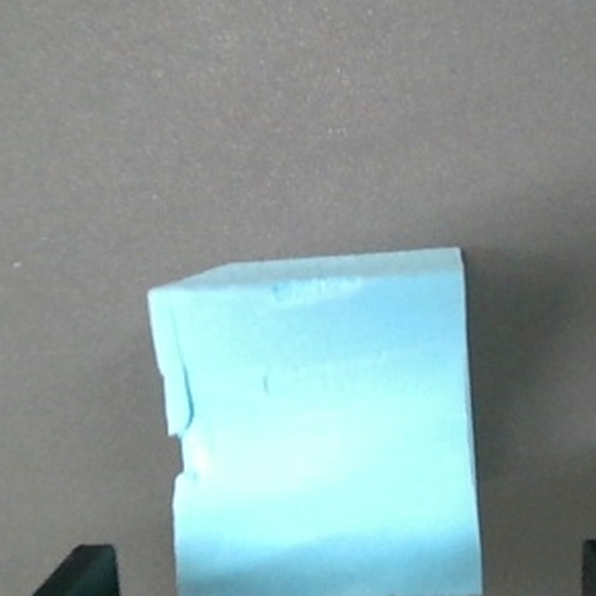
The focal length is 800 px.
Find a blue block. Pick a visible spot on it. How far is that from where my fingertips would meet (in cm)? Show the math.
Where the fingertips would meet: pixel (353, 593), depth ≈ 16.4 cm
Blue block: pixel (318, 371), depth ≈ 14.1 cm
Ahead = object depth − fingertip depth = 14.1 − 16.4 = -2.3 cm
Right of the fingertips ≈ -0.5 cm
Down from the fingertips ≈ -4.8 cm
Distance = √(ahead² + right² + down²) = √((-2.3)² + (-0.5)² + (-4.8)²) = 5.3 cm
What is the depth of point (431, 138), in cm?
19.0
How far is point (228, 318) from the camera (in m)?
0.142
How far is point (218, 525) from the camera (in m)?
0.144
